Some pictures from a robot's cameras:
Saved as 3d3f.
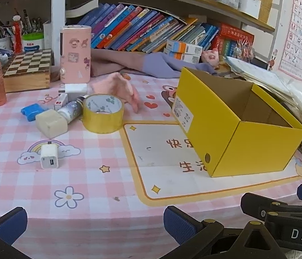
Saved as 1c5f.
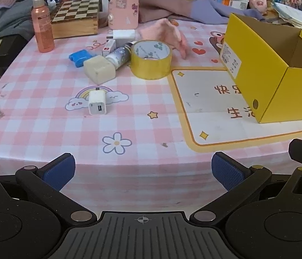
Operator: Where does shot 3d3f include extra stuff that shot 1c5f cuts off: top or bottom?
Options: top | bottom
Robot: top
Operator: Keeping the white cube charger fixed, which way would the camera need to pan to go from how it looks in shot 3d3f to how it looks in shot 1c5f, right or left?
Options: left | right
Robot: left
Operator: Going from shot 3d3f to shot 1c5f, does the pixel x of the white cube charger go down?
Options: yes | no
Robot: no
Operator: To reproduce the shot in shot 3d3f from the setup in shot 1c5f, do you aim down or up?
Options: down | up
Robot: up
